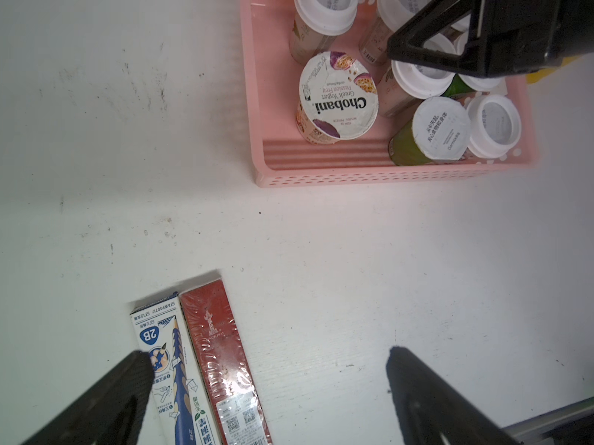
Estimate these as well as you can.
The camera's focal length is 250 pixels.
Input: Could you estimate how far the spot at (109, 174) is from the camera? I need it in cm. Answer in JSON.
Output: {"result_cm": 25.4}
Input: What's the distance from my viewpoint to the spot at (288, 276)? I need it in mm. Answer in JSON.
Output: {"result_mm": 302}
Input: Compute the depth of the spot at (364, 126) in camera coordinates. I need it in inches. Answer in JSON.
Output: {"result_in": 10.9}
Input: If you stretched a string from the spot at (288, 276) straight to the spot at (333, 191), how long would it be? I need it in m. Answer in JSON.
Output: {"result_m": 0.119}
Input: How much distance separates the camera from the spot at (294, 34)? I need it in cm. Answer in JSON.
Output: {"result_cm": 30.5}
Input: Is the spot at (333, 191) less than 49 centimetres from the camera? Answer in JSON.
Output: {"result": true}
